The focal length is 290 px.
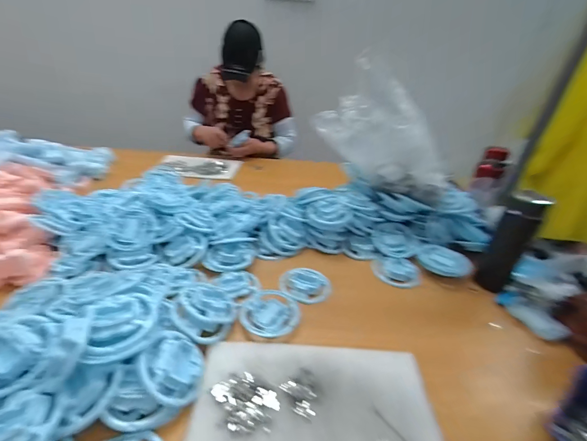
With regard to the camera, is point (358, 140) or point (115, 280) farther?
point (358, 140)

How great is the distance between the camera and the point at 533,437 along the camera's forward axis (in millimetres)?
429

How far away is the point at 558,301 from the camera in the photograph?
55.8 cm

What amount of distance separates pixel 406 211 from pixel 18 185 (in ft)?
3.11

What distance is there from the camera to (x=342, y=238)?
0.73m

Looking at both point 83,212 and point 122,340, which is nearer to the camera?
point 122,340

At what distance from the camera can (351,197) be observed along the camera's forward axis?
28.75 inches

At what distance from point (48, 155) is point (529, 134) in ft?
4.67

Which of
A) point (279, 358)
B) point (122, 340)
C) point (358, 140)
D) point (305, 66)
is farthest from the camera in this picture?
point (305, 66)

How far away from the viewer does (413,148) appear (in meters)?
0.79

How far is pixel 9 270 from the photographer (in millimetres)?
567

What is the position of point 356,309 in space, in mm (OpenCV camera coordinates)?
(166, 232, 771)

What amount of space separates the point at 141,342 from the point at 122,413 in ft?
0.29

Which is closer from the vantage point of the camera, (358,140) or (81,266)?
(81,266)

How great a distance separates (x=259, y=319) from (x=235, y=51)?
3.398ft

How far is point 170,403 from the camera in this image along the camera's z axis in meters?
0.38

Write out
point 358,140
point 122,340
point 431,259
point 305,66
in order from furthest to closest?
point 305,66
point 358,140
point 431,259
point 122,340

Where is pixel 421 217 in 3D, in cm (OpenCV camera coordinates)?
(32.9, -0.8, 75.7)

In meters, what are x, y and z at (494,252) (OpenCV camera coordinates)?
(0.455, 0.072, 0.665)

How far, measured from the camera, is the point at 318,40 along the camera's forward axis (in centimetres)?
146.5

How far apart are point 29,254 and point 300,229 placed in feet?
1.84

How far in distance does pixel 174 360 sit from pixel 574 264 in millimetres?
855

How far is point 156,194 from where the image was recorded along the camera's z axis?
719 millimetres
